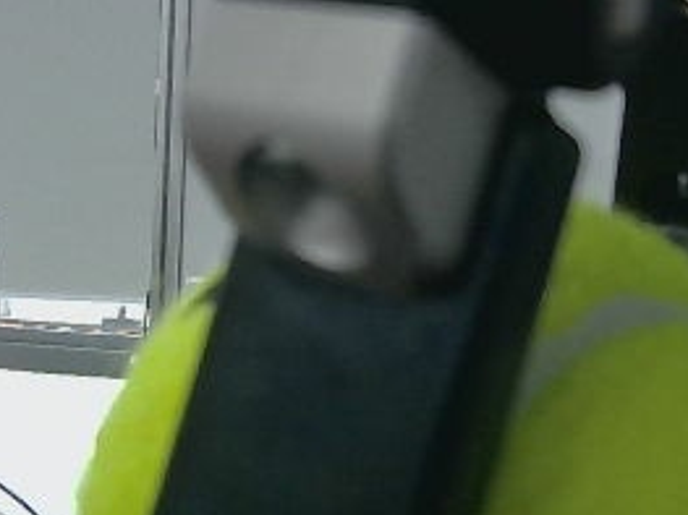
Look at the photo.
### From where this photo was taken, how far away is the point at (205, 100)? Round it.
about 8 cm

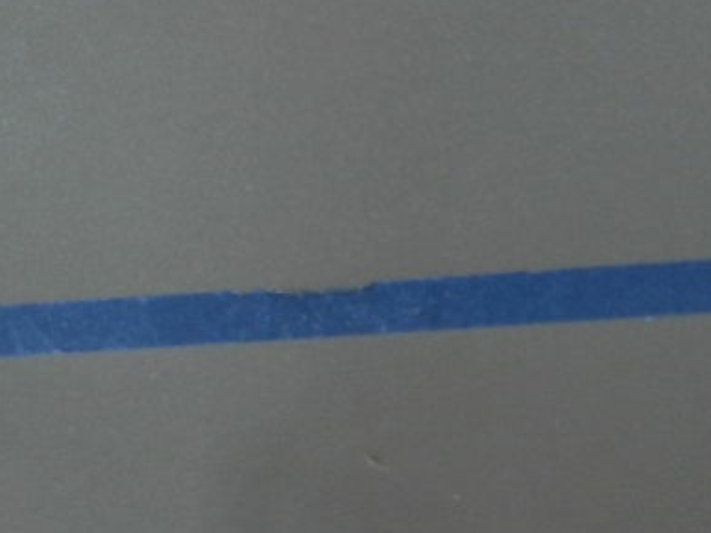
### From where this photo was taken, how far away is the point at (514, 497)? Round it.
about 16 cm

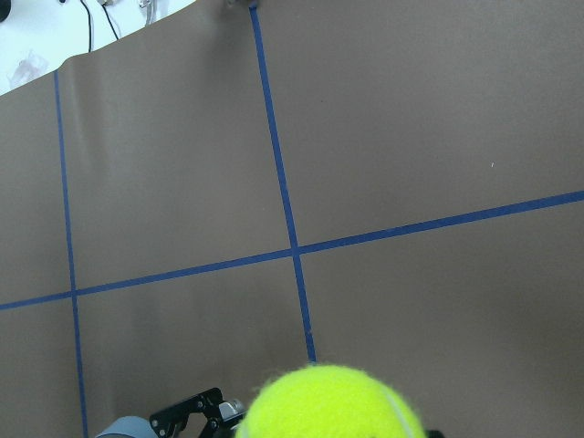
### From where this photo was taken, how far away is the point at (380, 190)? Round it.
about 51 cm

